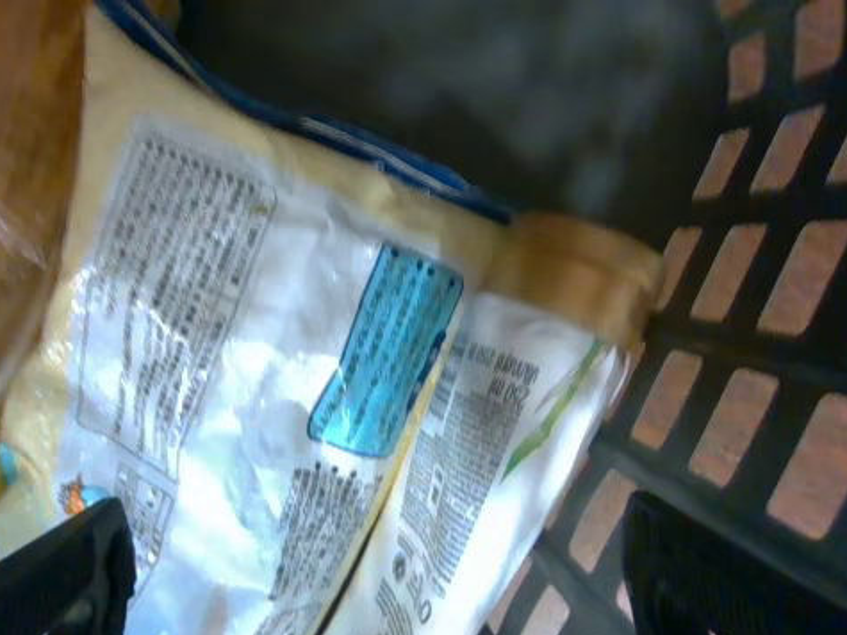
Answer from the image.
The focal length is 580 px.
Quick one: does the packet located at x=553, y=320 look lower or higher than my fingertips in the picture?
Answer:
Higher.
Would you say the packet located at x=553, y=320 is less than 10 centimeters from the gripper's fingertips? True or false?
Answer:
True.
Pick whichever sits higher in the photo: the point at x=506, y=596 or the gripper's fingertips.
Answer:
The gripper's fingertips.
